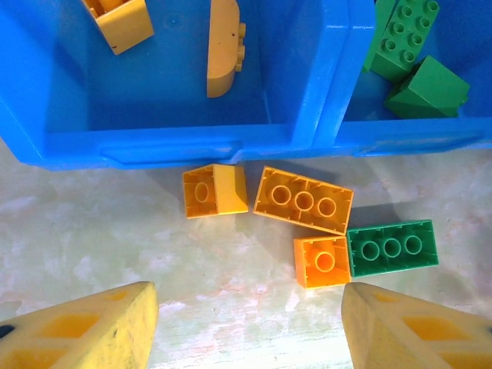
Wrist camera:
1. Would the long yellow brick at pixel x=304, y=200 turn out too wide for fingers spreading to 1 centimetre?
yes
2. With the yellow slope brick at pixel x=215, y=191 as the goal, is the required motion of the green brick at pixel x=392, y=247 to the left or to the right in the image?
left
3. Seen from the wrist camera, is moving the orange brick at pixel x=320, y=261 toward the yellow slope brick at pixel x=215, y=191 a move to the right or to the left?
left
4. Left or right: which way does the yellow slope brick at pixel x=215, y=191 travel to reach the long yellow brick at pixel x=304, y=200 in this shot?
right
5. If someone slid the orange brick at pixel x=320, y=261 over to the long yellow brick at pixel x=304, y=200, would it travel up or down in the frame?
up
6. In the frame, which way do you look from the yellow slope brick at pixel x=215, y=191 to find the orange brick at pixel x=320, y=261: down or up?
down
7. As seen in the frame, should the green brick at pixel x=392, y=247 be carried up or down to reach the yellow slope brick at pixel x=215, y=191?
up
